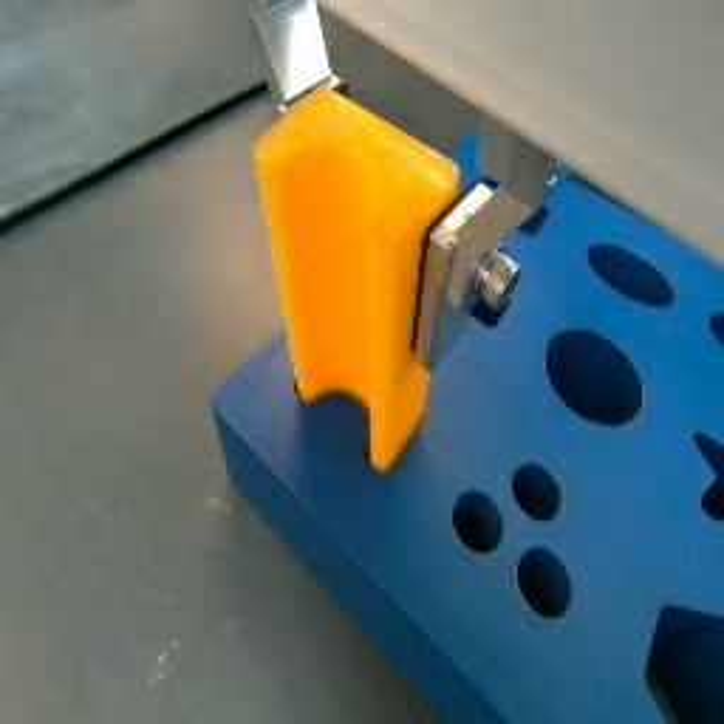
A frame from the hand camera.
depth reading for the spot at (142, 366): 25.3 centimetres
depth reading for the spot at (603, 298): 22.4 centimetres
depth reading for the spot at (43, 504): 20.9 centimetres
